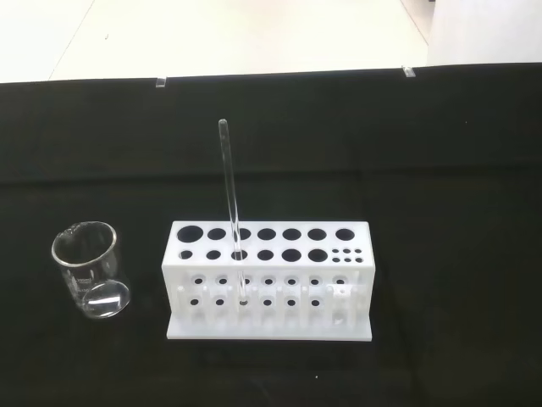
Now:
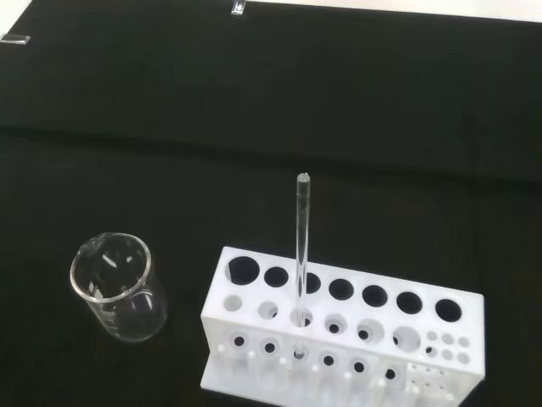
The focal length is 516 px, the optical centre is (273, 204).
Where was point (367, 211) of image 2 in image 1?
[283, 203]
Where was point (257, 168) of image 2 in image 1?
[192, 186]
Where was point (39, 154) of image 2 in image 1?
[3, 200]
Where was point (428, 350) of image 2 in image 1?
[333, 259]
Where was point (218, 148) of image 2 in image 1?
[158, 177]
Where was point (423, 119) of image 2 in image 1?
[317, 139]
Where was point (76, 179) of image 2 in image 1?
[39, 213]
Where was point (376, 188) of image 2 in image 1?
[288, 188]
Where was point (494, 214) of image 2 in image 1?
[379, 192]
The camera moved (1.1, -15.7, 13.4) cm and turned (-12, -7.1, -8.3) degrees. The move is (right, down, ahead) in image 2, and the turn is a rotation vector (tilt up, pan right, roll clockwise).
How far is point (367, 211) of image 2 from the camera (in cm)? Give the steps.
In image 1: (283, 203)
Lens distortion: small
Without the rotation = (283, 203) rotated by (12, 7.1, 8.3) degrees = (356, 99)
Shift in y = 99 − 211 = -112 px
Pixels from centre = 99 − 204 = -105 px
Depth = (focal length × move down − pixels from centre × move ahead) ÷ shift = (516 × (-15.7) − (-105) × 13.4) ÷ (-112) = (-8101.2 − (-1407)) ÷ (-112) = -6694.2 ÷ (-112) = 59.8 cm
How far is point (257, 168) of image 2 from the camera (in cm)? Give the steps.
In image 1: (192, 186)
Lens distortion: small
Without the rotation = (192, 186) rotated by (12, 7.1, 8.3) degrees = (267, 69)
Shift in y = 69 − 168 = -99 px
Pixels from centre = 69 − 204 = -135 px
Depth = (focal length × move down − pixels from centre × move ahead) ÷ shift = (516 × (-15.7) − (-135) × 13.4) ÷ (-99) = (-8101.2 − (-1809)) ÷ (-99) = -6292.2 ÷ (-99) = 63.6 cm
